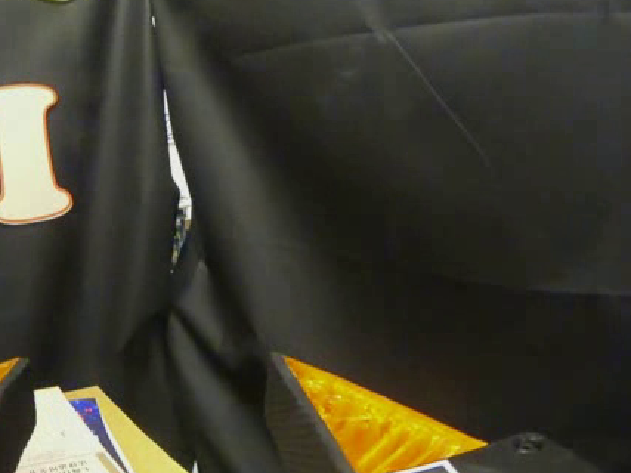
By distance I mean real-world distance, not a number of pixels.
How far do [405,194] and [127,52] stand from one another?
0.718 meters

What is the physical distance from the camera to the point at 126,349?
3.321ft

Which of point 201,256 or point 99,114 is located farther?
point 201,256

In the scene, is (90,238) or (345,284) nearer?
(345,284)

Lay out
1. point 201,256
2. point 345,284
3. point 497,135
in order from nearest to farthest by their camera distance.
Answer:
point 497,135 < point 345,284 < point 201,256

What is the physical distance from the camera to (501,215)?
24.50 inches

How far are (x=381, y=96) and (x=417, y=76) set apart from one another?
0.221ft

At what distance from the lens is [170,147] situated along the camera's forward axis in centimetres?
100.5

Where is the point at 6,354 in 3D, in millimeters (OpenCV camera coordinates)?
(-606, 307, 795)

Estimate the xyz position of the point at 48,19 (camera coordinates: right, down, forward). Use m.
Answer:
(-0.560, -0.539, 0.797)

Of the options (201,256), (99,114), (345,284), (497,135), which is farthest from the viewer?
(201,256)

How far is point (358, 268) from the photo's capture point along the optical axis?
0.773m

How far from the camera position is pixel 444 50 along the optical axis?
0.611 meters

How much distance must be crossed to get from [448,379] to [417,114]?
0.451 metres

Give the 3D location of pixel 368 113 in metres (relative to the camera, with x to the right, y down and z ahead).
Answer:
(0.088, -0.206, 0.695)

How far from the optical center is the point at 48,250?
0.850 m

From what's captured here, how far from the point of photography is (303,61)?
734 millimetres

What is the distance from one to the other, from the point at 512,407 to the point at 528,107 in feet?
1.568

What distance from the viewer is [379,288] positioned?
2.478ft

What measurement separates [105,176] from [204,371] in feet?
1.823

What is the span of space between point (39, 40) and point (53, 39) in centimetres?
3.6

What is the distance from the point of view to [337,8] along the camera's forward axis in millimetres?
679

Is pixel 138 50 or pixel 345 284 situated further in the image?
pixel 138 50
